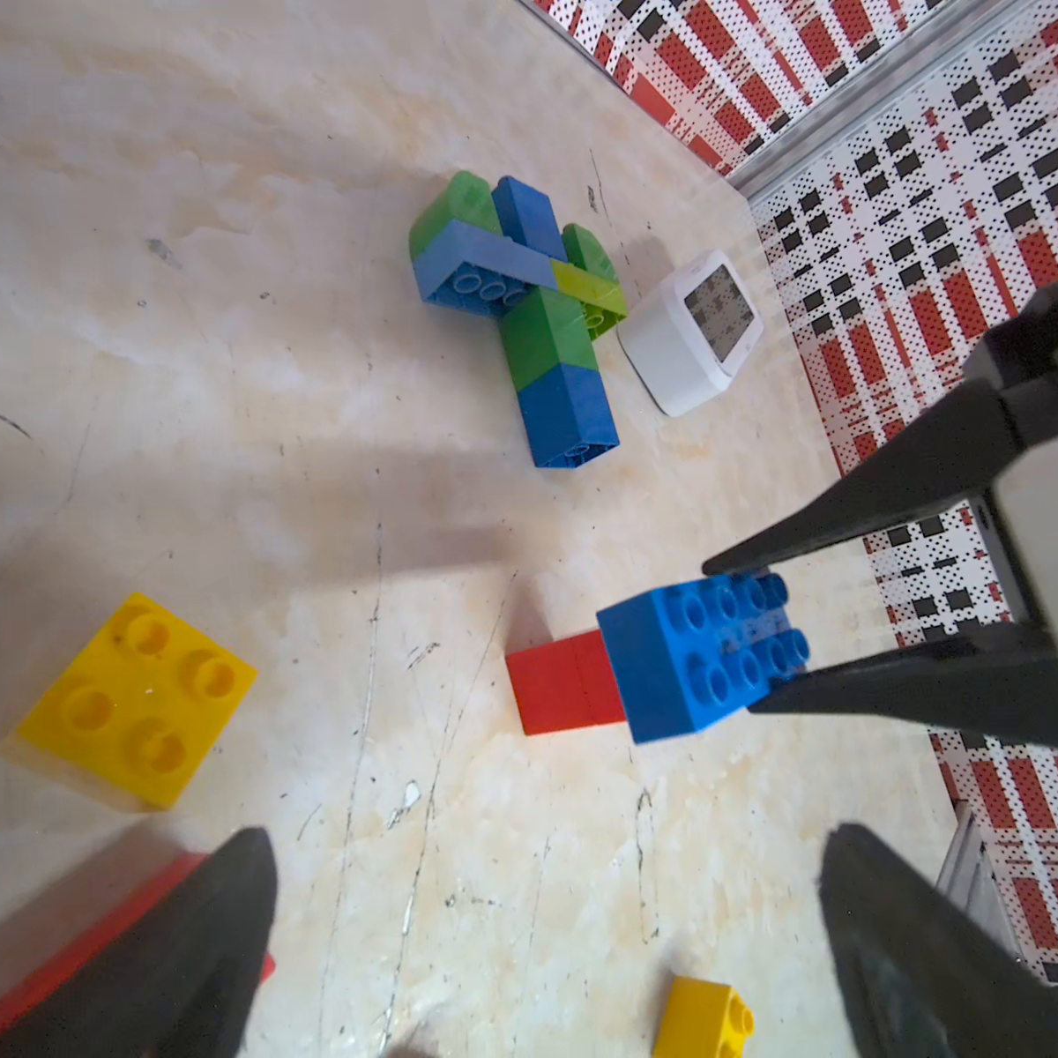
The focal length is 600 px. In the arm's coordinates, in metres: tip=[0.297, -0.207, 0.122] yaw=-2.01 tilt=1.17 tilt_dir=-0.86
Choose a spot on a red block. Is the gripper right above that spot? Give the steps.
Red block: at (563, 682)
Going straight down, the gripper lands at: (268, 873)
Offset right in the image ~ 0.090 m
Offset up in the image ~ 0.063 m
Image right, in the arm's axes = (cos(yaw), sin(yaw)) = (cos(-2.01), sin(-2.01)) = (-0.425, -0.905)
Image up, in the arm's axes = (-sin(yaw), cos(yaw)) = (0.905, -0.425)
Move = offset right * image right + offset up * image up = 0.090 * (-0.425, -0.905) + 0.063 * (0.905, -0.425) = (0.019, -0.108) m
New position = tip + move = (0.297, -0.207) + (0.019, -0.108) = (0.316, -0.315) m
Length of the move = sqrt(0.019**2 + (-0.108)**2) = 0.110 m
Lined up (within 0.02 m)? 0.110 >= 0.02, so no
